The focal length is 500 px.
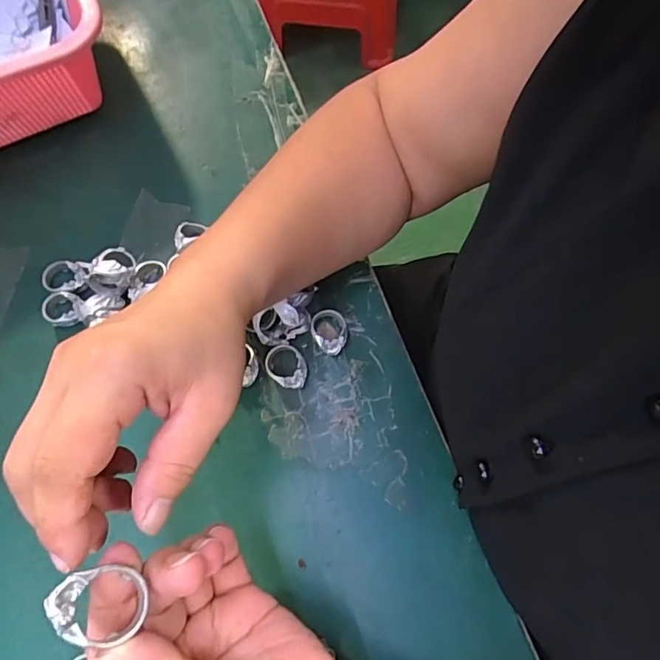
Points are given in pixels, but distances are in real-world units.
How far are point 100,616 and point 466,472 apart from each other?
17.6 cm

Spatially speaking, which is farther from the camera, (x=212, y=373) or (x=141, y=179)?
(x=141, y=179)

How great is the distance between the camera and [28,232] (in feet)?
1.236

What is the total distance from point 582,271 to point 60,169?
1.246ft

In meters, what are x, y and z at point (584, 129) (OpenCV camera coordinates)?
(0.100, -0.079, 0.197)

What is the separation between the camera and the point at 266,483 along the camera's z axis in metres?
0.313

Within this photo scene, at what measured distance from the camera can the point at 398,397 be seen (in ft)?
1.079

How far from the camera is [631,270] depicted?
0.190 m

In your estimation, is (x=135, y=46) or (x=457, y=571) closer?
(x=457, y=571)

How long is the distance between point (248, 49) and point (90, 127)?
0.152 metres

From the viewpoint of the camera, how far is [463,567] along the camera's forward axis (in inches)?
11.44

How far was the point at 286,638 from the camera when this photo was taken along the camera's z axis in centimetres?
21.0

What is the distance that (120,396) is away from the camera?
17.5 cm

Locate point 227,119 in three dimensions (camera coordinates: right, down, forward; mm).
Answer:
(-86, -176, 415)

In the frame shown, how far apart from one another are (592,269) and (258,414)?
21.4 centimetres

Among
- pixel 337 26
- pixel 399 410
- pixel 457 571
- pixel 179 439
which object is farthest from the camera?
pixel 337 26

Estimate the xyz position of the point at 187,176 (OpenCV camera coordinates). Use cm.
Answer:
(-11.3, -12.2, 39.5)

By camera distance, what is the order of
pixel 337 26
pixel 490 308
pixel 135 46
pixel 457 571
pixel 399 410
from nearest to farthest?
pixel 490 308
pixel 457 571
pixel 399 410
pixel 135 46
pixel 337 26

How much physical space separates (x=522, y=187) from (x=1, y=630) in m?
0.376

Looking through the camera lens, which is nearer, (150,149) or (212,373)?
(212,373)

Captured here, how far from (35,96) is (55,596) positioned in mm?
354

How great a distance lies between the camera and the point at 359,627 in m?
0.282

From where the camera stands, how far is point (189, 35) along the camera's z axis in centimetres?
44.4
